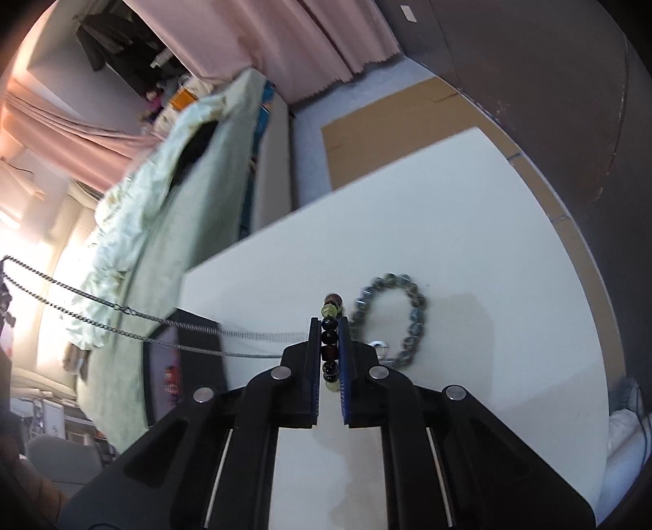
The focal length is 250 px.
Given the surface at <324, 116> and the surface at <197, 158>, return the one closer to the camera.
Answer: the surface at <197, 158>
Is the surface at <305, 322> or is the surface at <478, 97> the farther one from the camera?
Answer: the surface at <478, 97>
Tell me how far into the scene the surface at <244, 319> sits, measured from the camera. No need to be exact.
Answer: 25 cm
